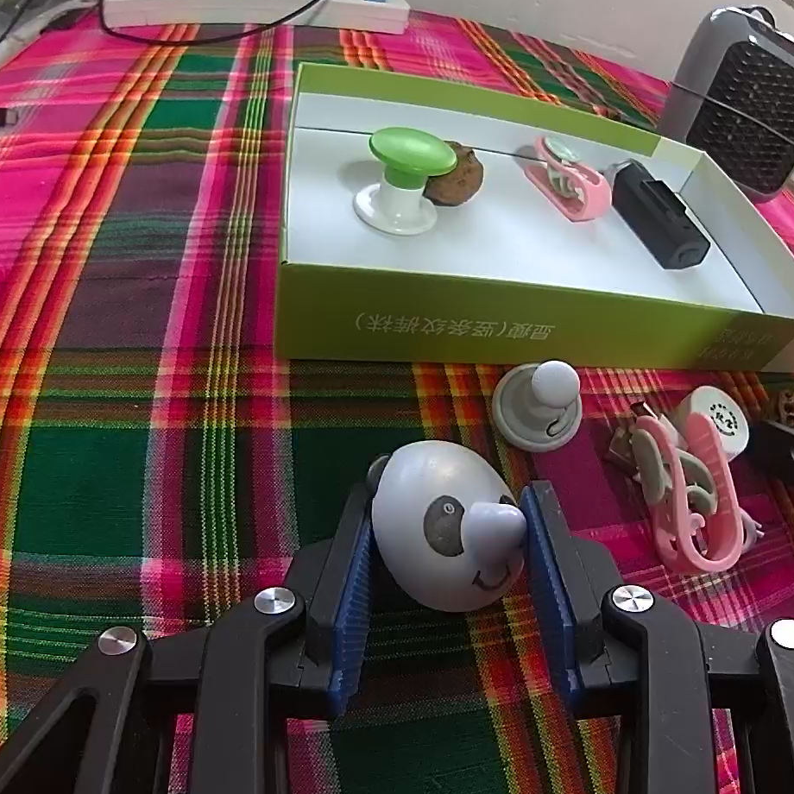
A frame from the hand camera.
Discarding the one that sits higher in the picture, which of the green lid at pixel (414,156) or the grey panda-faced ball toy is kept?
the grey panda-faced ball toy

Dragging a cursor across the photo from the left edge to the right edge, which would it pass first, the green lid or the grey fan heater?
the green lid

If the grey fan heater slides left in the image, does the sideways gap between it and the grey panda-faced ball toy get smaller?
yes

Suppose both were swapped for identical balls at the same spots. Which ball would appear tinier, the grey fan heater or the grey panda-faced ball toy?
the grey fan heater

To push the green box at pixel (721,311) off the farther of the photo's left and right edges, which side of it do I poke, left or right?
right

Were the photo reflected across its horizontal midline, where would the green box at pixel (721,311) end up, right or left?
right

